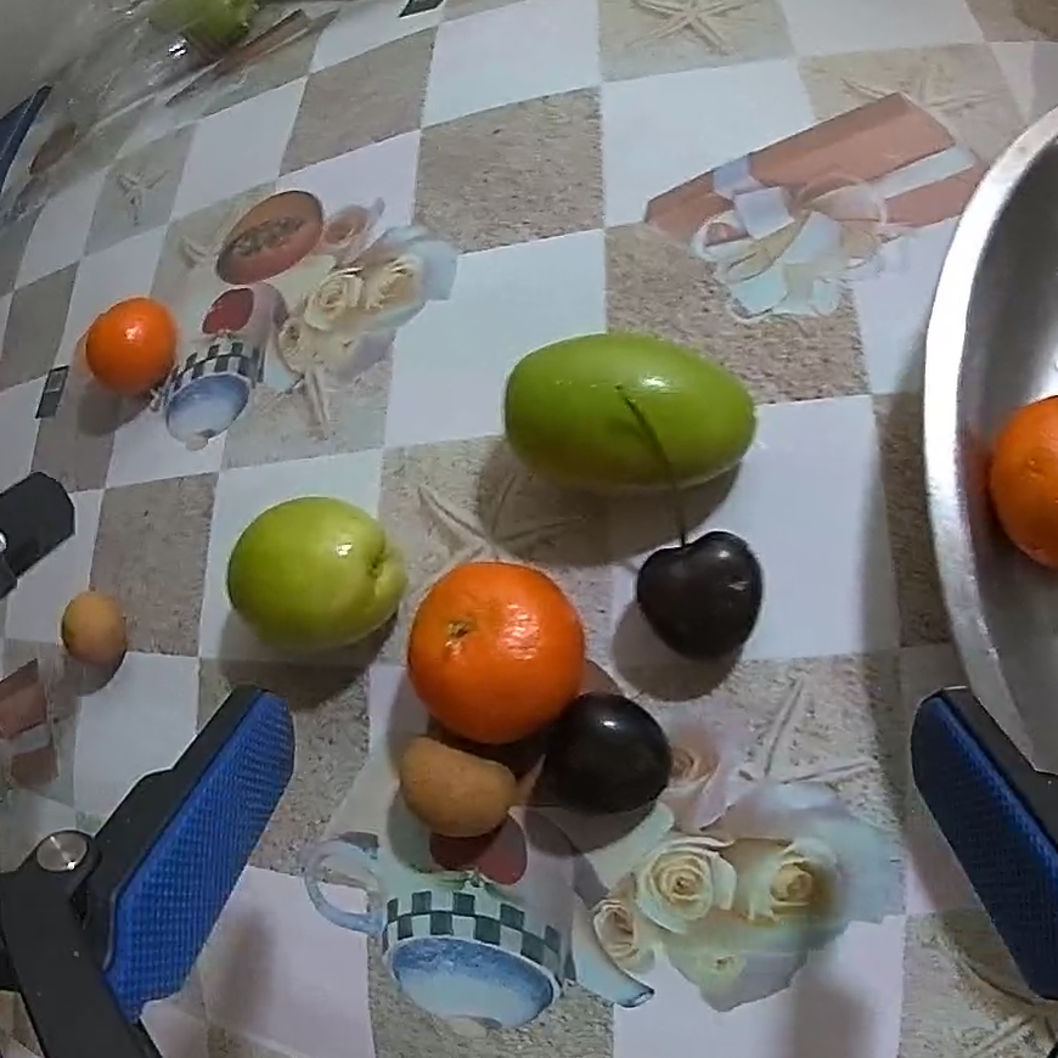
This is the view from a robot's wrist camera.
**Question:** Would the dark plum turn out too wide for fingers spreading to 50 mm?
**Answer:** no

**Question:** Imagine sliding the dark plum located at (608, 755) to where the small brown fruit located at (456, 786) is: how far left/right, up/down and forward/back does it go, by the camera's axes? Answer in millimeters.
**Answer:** left: 32 mm, down: 9 mm and forward: 2 mm

